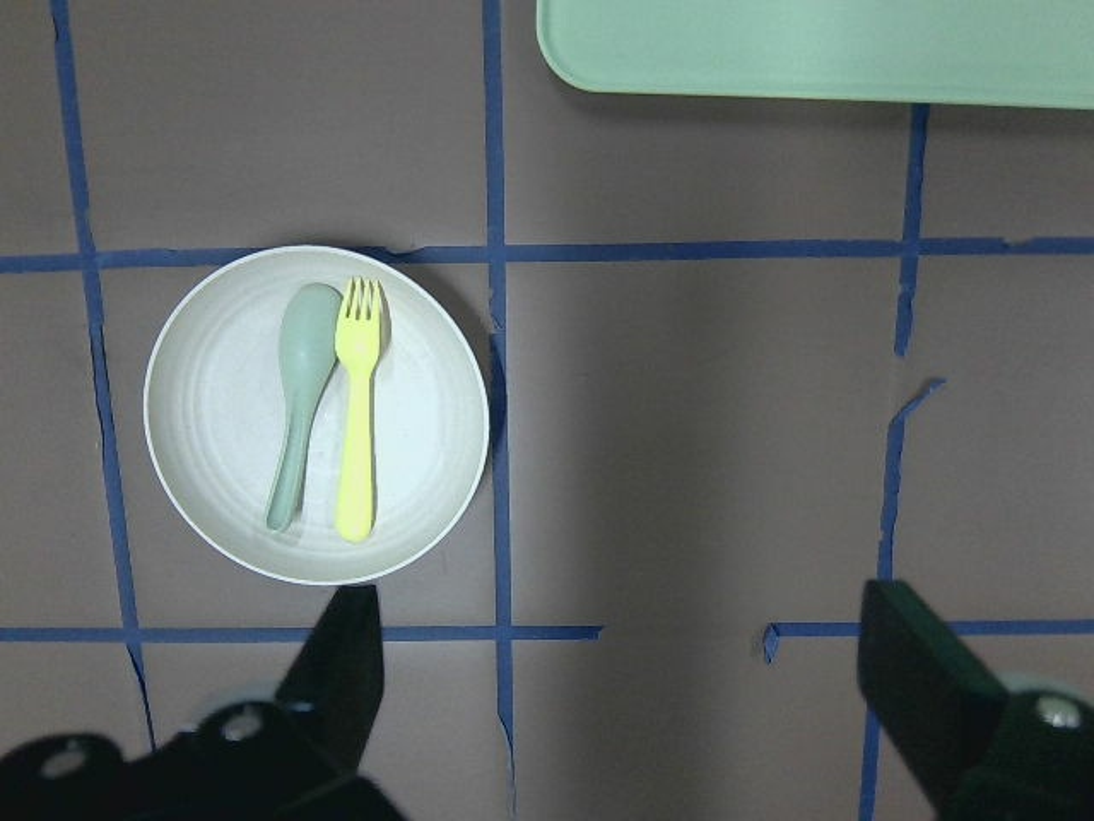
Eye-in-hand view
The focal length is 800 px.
- the plate span across: 202 millimeters
- camera range to the plate: 486 millimeters
